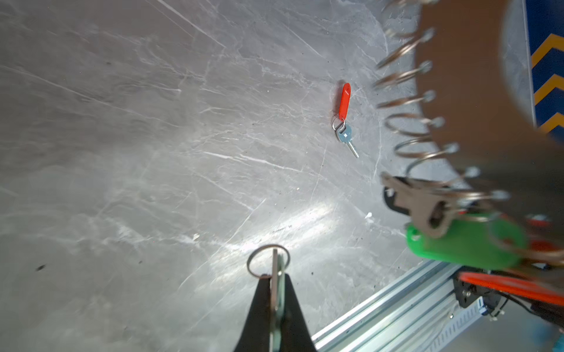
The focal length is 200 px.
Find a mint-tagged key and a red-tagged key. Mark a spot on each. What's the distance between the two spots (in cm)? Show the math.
Mint-tagged key: at (343, 132), depth ≈ 27.9 cm
Red-tagged key: at (345, 97), depth ≈ 26.9 cm
Offset across the image ≈ 4.3 cm
Depth offset = 27.9 - 26.9 = 1.0 cm
Total distance = sqrt(offset across the image^2 + depth offset^2) = sqrt(4.3^2 + 1.0^2) = 4.4 cm
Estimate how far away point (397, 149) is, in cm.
30.8
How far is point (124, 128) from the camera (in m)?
0.201
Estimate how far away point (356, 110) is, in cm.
28.6
